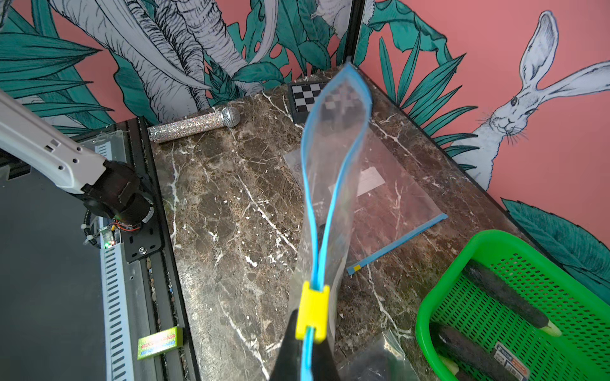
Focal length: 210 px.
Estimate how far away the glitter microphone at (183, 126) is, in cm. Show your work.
Physical span ≈ 23.6 cm
Edge pixels: (149, 134), (239, 114)
Span in the image = sqrt((239 - 149)^2 + (134 - 114)^2) = 92 px
Distance = focal length * physical span / span in the image = 210 * 23.6 / 92 = 53.9 cm
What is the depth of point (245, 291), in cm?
41.3
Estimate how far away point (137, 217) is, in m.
0.44
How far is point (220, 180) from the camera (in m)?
0.53
